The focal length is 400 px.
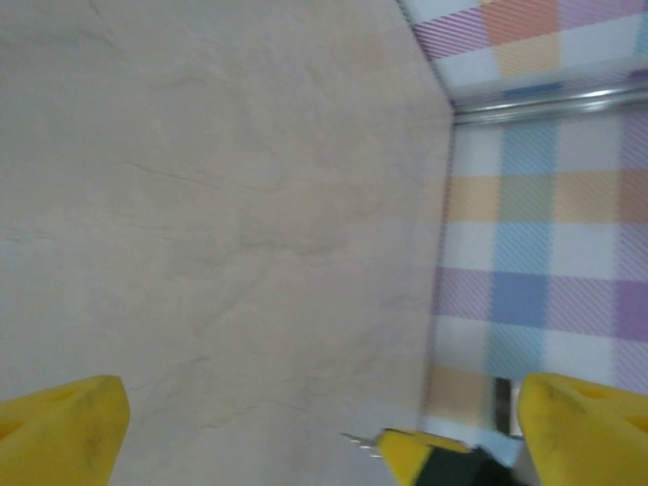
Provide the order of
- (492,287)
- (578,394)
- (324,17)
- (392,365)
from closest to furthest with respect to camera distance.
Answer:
(578,394)
(324,17)
(392,365)
(492,287)

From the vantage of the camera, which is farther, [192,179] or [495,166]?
[495,166]

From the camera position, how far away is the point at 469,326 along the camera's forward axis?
693 millimetres

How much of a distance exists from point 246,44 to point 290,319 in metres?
0.21

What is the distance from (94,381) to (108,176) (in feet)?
0.47

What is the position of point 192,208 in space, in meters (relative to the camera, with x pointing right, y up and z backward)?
(-0.077, 0.022, -0.243)

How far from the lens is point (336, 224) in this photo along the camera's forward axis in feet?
1.27

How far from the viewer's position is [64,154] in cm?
18.0

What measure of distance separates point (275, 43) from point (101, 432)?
0.29 meters

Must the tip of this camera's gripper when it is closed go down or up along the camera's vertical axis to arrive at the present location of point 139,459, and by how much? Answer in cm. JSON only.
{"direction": "down", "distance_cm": 8.4}

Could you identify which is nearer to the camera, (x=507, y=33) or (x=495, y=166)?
(x=507, y=33)

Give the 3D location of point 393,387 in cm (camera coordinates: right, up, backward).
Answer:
(10.1, -19.2, -53.1)

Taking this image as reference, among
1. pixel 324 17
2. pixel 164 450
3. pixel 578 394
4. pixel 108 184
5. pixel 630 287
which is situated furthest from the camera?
pixel 630 287

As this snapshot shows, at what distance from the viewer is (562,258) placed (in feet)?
2.11

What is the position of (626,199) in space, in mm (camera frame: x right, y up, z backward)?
(481, 69, -614)

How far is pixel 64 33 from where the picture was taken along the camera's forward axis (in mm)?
178

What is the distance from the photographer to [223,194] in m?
0.26

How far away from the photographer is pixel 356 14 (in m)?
0.40

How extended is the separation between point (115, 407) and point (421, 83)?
585mm

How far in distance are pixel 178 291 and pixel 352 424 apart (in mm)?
290

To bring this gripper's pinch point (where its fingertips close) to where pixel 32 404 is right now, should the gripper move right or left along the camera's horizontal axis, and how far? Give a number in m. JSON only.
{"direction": "left", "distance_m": 0.055}

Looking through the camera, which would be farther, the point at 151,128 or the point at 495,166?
the point at 495,166

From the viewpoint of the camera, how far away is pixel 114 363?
205mm

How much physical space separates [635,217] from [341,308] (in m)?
0.52

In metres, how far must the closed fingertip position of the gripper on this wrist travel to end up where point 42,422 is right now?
0.06

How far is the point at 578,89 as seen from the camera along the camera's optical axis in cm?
64.8

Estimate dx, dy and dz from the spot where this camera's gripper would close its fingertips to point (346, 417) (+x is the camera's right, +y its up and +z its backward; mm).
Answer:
(30, -150, -331)
